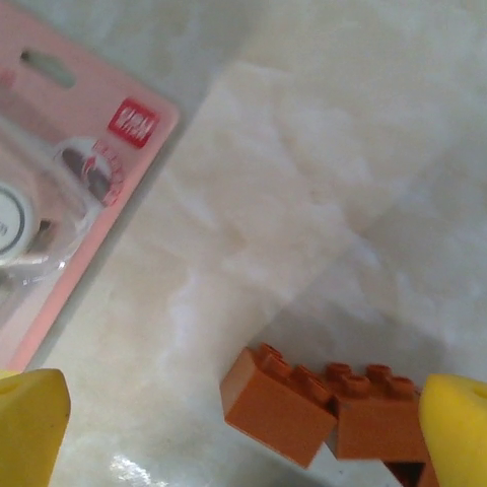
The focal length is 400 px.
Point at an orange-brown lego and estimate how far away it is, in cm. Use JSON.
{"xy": [275, 403], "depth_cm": 12.6}
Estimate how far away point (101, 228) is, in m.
0.146
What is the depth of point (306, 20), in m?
0.158
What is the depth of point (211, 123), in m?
0.154
